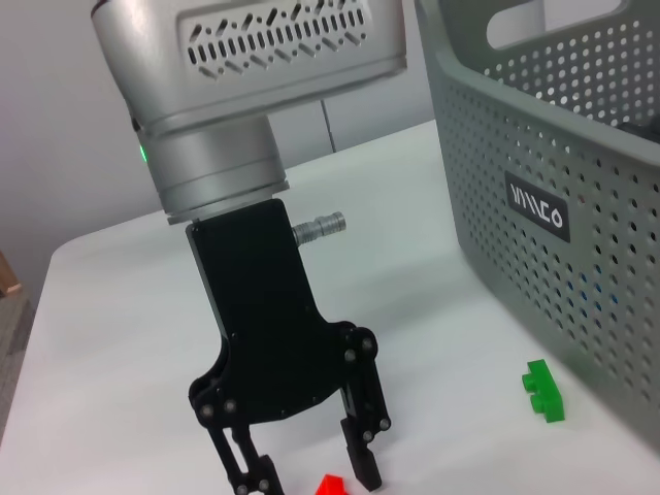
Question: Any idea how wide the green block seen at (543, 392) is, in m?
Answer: 0.015

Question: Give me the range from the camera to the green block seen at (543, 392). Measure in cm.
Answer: 32.3

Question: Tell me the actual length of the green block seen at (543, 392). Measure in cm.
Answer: 3.4

